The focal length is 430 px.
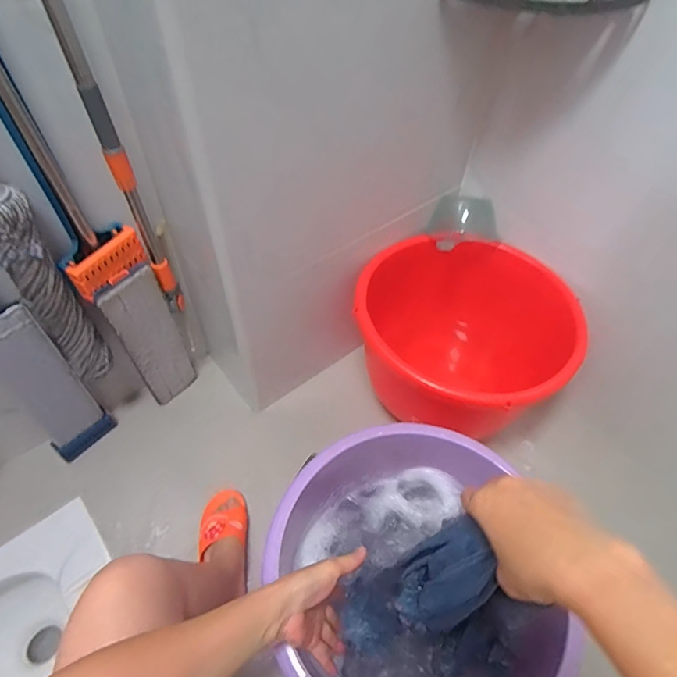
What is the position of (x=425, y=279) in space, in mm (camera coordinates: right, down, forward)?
(206, -141, 1032)

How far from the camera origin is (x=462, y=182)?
40.00 inches

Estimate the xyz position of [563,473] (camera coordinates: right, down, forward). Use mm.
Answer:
(536, 321, 1037)

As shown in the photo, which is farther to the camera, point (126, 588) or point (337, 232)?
point (337, 232)

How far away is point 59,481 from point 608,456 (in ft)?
4.042

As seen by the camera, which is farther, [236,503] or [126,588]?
[236,503]

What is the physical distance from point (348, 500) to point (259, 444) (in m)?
0.382

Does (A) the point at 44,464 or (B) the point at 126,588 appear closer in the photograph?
(B) the point at 126,588

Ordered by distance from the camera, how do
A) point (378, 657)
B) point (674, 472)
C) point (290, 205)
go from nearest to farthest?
point (378, 657), point (290, 205), point (674, 472)

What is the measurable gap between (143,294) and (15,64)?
0.378 meters

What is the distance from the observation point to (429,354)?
1.118 m

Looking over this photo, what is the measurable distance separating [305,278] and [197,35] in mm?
471

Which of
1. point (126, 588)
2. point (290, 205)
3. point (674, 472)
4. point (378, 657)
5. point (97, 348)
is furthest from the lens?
point (674, 472)

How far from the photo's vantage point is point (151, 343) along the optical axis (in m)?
0.903

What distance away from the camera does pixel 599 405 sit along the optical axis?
1009 mm

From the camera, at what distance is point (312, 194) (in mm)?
749

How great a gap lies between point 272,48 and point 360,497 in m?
0.670

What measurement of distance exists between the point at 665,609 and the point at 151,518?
0.969 metres

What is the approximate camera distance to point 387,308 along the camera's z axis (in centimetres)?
107.9

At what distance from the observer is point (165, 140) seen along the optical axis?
0.698 meters

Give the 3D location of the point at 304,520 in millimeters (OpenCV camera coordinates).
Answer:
(-51, 276, 662)

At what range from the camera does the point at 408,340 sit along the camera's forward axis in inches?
43.92

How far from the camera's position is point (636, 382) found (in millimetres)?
970
